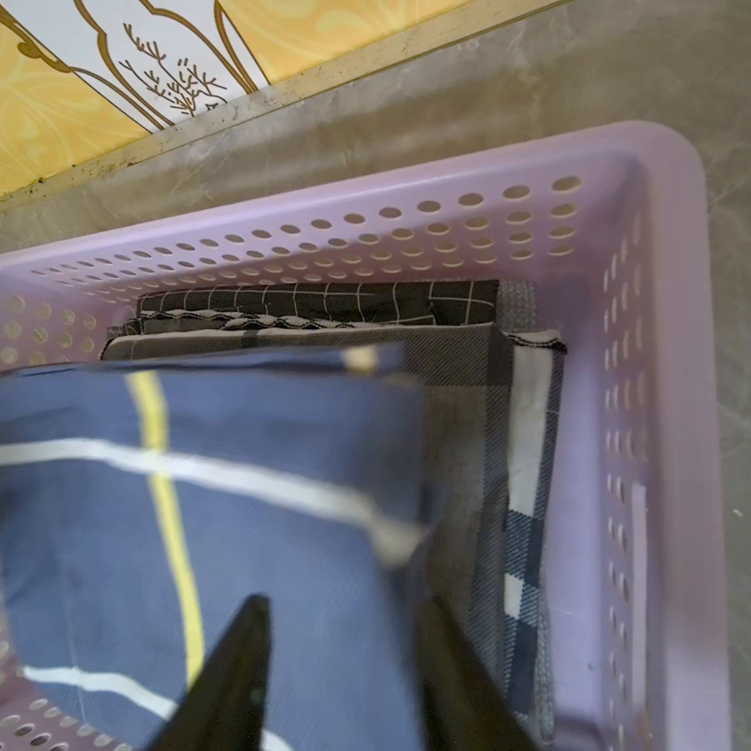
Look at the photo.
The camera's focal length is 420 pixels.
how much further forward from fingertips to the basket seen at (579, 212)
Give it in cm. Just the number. 9
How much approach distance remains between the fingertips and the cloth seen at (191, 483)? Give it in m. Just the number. 0.07
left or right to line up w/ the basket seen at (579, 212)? right
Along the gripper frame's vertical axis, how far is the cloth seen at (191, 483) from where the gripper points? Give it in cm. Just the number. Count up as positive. -2
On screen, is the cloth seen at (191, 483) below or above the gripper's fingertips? above
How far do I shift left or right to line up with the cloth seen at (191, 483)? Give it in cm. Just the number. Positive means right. -6
